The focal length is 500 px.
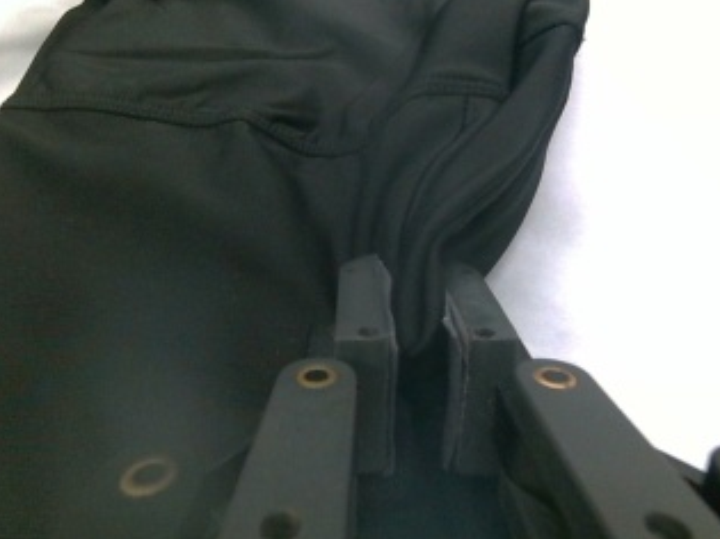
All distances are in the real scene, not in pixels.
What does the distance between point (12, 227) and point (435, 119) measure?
0.148 m

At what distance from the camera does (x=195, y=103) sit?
190 millimetres

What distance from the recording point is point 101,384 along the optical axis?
0.132 meters

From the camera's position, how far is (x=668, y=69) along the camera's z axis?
7.25 inches

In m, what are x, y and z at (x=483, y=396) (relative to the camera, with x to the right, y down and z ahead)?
(0.019, 0.020, 0.077)

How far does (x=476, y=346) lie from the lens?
0.245ft

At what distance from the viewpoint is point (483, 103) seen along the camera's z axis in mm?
160

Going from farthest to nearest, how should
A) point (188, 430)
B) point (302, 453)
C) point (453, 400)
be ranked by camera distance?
point (188, 430), point (453, 400), point (302, 453)

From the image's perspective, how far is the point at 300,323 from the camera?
0.137m

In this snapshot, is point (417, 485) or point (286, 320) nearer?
point (417, 485)

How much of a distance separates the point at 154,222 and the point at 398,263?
3.78 inches

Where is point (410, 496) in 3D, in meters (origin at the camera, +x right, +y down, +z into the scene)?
(0.009, 0.042, 0.091)

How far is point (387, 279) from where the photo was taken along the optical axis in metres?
0.095

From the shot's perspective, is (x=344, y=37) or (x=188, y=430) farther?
(x=344, y=37)

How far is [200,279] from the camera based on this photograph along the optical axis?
15.1 centimetres

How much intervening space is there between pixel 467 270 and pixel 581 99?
0.387 feet

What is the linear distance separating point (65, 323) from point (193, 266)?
1.59 inches

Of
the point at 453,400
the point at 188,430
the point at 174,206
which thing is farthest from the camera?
the point at 174,206

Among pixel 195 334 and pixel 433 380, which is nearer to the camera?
pixel 433 380

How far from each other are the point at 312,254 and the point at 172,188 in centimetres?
6.0

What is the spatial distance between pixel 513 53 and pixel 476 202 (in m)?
0.084

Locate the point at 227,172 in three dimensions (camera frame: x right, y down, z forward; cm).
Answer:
(-4.5, -3.3, 16.9)

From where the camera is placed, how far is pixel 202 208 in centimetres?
16.2
